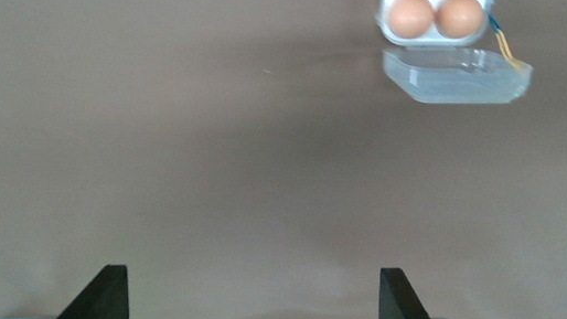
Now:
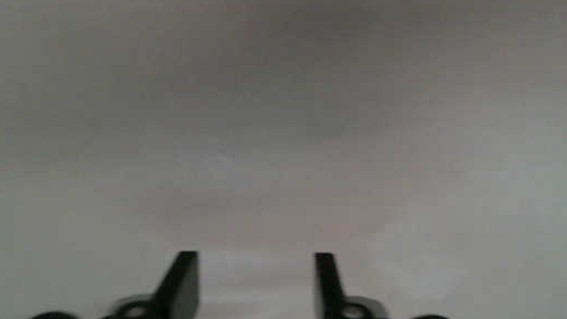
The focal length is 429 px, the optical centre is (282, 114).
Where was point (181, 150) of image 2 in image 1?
[354, 195]
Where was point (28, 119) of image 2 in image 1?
[271, 174]
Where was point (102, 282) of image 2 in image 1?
[280, 294]
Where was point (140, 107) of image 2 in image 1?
[336, 167]
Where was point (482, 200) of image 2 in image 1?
[544, 235]
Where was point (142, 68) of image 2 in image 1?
[343, 144]
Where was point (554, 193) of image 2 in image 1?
out of view
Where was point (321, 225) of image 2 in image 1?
[434, 252]
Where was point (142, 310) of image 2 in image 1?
on the gripper
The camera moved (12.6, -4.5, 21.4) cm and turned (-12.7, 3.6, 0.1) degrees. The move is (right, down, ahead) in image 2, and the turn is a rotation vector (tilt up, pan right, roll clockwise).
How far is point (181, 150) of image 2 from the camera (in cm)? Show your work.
Same point in image 1: (354, 195)
Lens distortion: small
Corrected for the turn = (354, 195) rotated by (12.7, -3.6, -0.1) degrees = (326, 99)
Parallax in x = 326 − 181 = 145 px
Pixels from centre = 326 − 282 = 44 px
Depth = (focal length × move right − pixels from centre × move ahead) ÷ parallax = (429 × 12.6 − 44 × 21.4) ÷ 145 = (5405.4 − 941.6) ÷ 145 = 4463.8 ÷ 145 = 30.8 cm
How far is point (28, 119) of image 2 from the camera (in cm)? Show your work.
Same point in image 1: (271, 174)
Lens distortion: small
Corrected for the turn = (271, 174) rotated by (12.7, -3.6, -0.1) degrees = (244, 78)
Parallax in x = 244 − 28 = 216 px
Pixels from centre = 244 − 282 = -38 px
Depth = (focal length × move right − pixels from centre × move ahead) ÷ parallax = (429 × 12.6 − (-38) × 21.4) ÷ 216 = (5405.4 − (-813.2)) ÷ 216 = 6218.6 ÷ 216 = 28.8 cm
